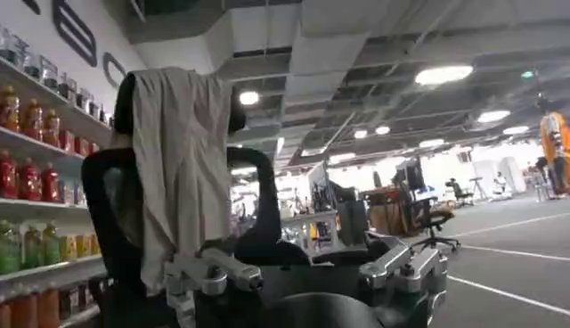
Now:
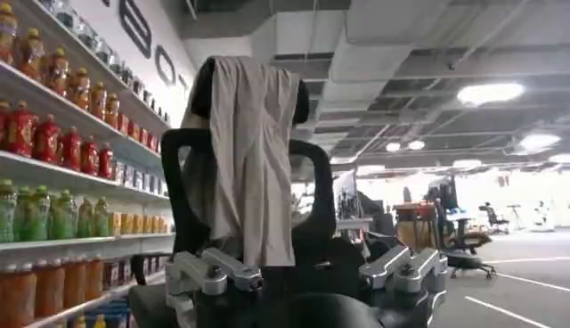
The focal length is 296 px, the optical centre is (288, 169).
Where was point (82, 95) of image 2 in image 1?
[11, 116]
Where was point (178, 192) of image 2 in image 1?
[107, 219]
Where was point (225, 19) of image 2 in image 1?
[174, 19]
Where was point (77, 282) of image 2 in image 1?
[29, 315]
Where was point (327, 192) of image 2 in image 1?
[271, 199]
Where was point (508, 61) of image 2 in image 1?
[459, 43]
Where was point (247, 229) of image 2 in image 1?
[182, 247]
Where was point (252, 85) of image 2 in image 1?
[179, 97]
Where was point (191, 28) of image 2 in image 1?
[141, 31]
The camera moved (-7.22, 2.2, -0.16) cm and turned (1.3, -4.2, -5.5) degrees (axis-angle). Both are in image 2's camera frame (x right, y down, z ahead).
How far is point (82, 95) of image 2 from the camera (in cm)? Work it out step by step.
Match in image 1: (11, 116)
Lens distortion: small
Corrected for the turn = (11, 116) rotated by (-1.3, 4.2, 5.5) degrees = (56, 102)
Shift in x = 56 - 82 = -26 px
Pixels from centre = 56 - 288 = -232 px
Depth = (focal length · move right - pixels from centre · move ahead) / shift = (296 · (-7.22) - (-232) · (-0.16)) / (-26) = (-2137.12 - 37.12) / (-26) = -2174.24 / (-26) = 83.6 cm
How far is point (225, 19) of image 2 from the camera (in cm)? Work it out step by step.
Match in image 1: (174, 19)
Lens distortion: small
Corrected for the turn = (174, 19) rotated by (-1.3, 4.2, 5.5) degrees = (213, 22)
Shift in x = 213 - 225 = -12 px
Pixels from centre = 213 - 288 = -75 px
Depth = (focal length · move right - pixels from centre · move ahead) / shift = (296 · (-7.22) - (-75) · (-0.16)) / (-12) = (-2137.12 - 12) / (-12) = -2149.12 / (-12) = 179.1 cm
